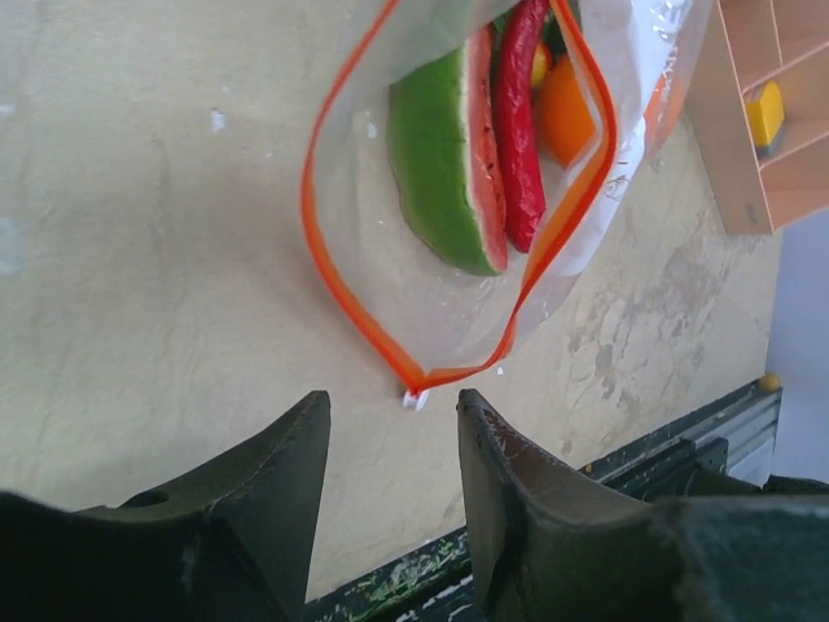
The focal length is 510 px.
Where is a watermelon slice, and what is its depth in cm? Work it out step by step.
Position in the image: (442, 136)
Endpoints: (438, 60), (454, 264)
Size in the image = sqrt((454 - 438)**2 + (264 - 60)**2) = 205 px
Actual size ~ 9.6 cm
Depth = focal length * actual size / size in the image = 510 * 9.6 / 205 = 23.9 cm
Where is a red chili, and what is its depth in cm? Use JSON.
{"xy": [513, 90], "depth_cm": 25.2}
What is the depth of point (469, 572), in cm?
32.9
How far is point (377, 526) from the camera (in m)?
0.274
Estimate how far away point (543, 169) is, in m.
0.312
